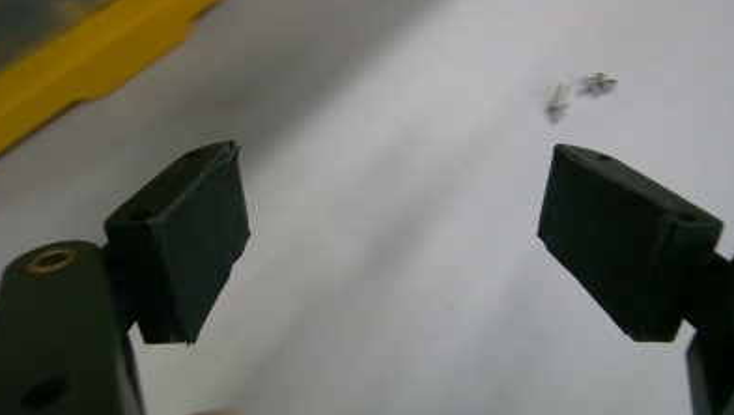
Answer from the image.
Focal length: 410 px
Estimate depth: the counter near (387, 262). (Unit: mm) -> 168 millimetres
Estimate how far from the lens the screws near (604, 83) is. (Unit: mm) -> 198 millimetres
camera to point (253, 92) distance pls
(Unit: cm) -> 19.1 centimetres
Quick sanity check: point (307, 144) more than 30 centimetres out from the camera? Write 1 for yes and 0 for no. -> 0
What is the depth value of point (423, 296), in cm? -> 16.4 centimetres
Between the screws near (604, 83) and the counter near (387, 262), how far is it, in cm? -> 14.1 centimetres
